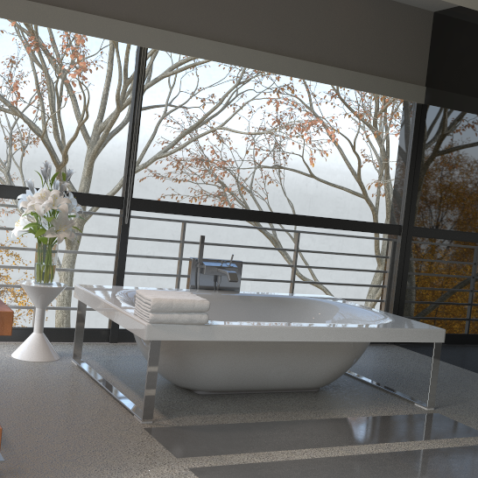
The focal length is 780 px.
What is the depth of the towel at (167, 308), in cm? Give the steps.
Opposite edges: (134, 306), (209, 308)
Actual span ≈ 38.8 cm
Apparent span = √((209 − 134)² + (308 − 306)²) = 75 px
Depth = focal length × actual span ÷ apparent span = 780 × 38.8 ÷ 75 = 403.5 cm
